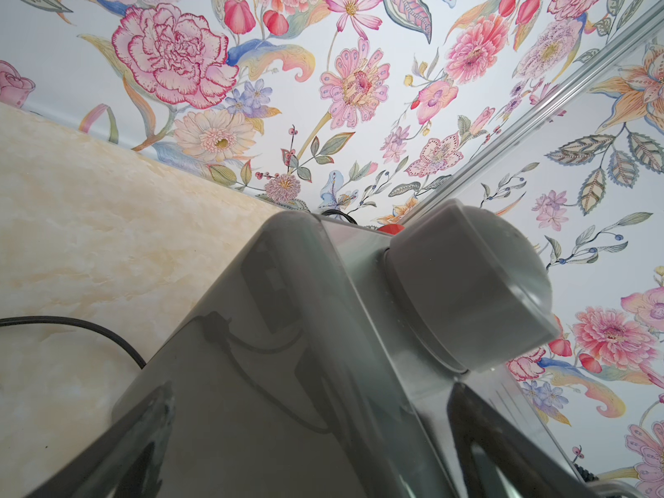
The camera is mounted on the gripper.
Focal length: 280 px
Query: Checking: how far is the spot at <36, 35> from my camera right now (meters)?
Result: Roughly 0.306 meters
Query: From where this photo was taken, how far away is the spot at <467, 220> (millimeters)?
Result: Roughly 128 millimeters
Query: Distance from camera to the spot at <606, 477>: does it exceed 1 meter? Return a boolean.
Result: False
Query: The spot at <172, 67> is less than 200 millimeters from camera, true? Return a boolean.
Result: False
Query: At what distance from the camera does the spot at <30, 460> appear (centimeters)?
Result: Roughly 19.3 centimeters
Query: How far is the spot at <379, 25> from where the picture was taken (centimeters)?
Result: Roughly 45.4 centimeters
